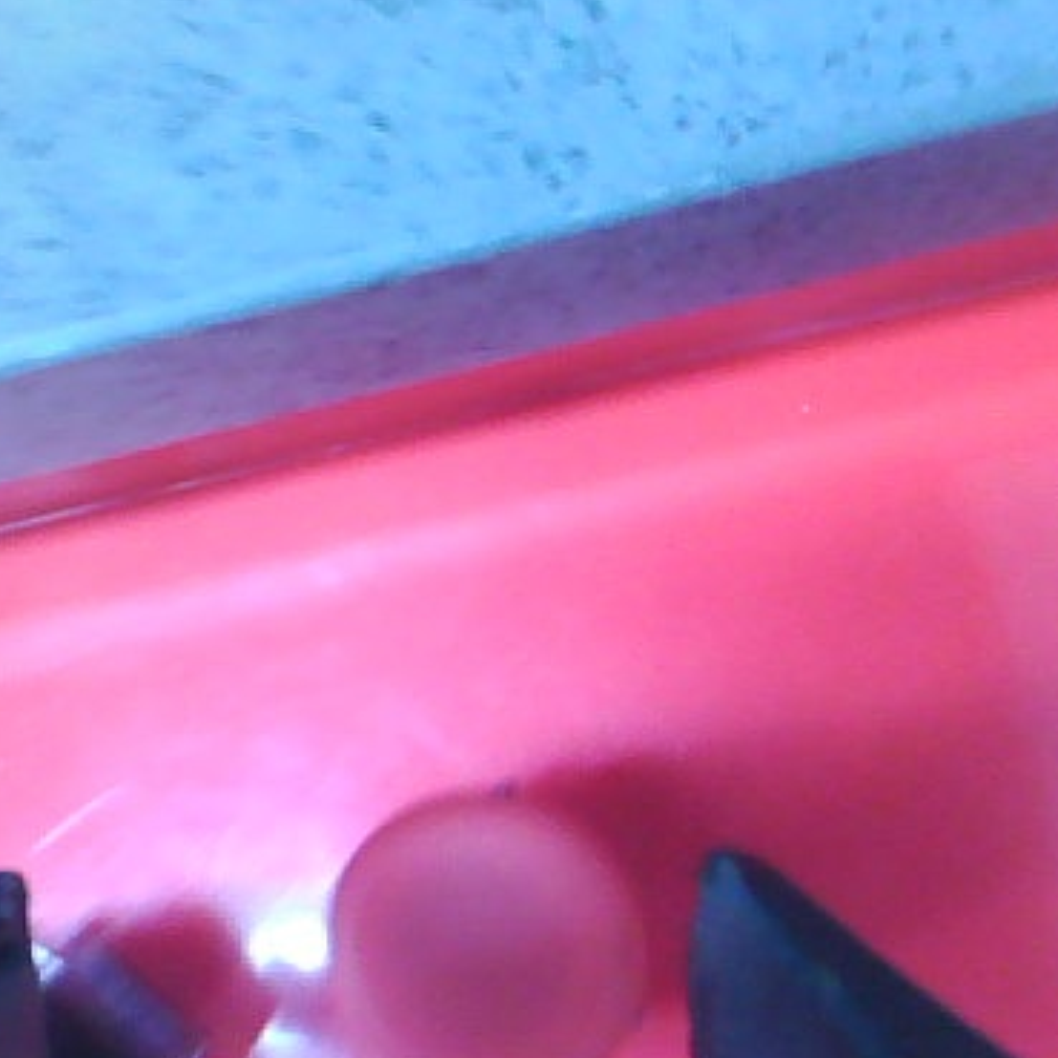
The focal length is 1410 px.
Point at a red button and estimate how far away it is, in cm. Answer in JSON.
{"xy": [483, 941], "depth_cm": 16.2}
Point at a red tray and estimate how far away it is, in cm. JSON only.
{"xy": [827, 566], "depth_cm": 23.7}
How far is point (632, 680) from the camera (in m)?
0.239
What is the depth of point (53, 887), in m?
0.246
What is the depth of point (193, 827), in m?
0.245
